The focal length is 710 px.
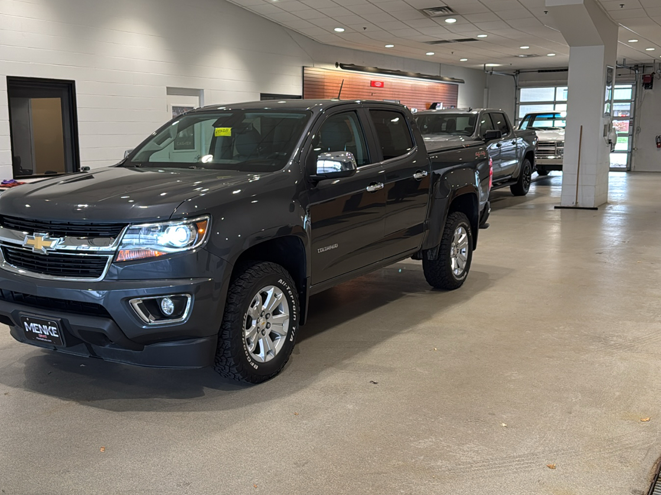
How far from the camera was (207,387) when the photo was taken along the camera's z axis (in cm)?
390

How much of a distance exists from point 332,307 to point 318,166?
1.81m

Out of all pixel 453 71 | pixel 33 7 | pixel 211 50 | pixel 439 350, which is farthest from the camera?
pixel 453 71

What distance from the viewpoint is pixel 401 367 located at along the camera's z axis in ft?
14.0

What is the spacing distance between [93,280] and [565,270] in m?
5.16

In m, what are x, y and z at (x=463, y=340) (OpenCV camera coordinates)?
(0.88, 0.62, 4.83)

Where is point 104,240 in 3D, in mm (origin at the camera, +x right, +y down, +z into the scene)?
(-1097, -35, 3403)

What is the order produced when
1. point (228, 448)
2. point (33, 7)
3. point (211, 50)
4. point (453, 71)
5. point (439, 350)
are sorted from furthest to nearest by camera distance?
point (453, 71) > point (211, 50) > point (33, 7) > point (439, 350) > point (228, 448)

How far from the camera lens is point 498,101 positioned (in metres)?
26.2

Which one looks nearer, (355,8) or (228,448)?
(228,448)

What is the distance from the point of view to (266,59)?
13749 mm

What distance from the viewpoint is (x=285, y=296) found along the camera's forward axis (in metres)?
3.99

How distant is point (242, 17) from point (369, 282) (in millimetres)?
7980

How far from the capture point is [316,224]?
13.9ft

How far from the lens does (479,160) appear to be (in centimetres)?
635

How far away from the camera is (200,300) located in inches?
133

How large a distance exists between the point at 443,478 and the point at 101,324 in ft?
5.56

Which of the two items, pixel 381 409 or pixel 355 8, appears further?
pixel 355 8

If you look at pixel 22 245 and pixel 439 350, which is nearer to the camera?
pixel 22 245

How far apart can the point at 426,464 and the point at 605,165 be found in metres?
11.7

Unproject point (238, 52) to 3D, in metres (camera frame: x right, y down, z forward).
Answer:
(-1.68, -3.55, 12.88)

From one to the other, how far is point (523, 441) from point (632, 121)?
23.1 m

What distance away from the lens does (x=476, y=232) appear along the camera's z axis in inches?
255
